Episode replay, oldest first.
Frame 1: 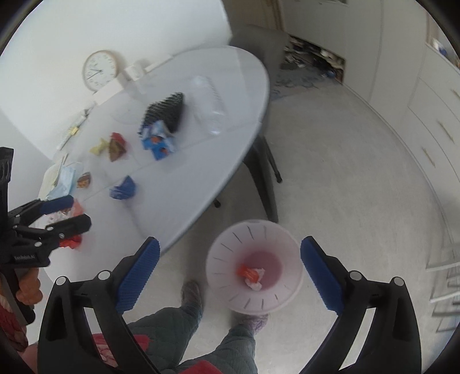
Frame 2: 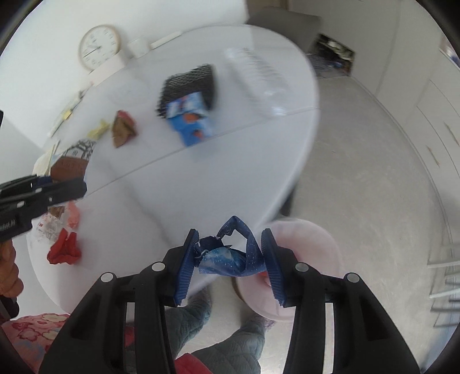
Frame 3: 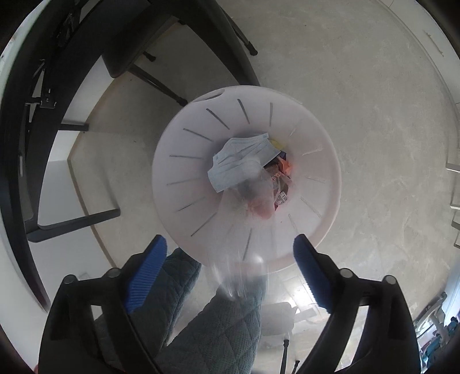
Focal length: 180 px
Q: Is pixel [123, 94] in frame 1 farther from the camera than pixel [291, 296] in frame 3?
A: yep
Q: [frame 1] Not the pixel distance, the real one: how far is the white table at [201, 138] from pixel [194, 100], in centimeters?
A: 15.6
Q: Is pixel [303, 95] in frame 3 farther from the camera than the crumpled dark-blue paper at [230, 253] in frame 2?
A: yep
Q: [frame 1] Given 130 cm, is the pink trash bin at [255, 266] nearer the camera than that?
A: yep
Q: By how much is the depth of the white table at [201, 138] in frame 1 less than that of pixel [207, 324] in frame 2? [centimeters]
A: 41.7
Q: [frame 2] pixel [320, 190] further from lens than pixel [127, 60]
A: yep
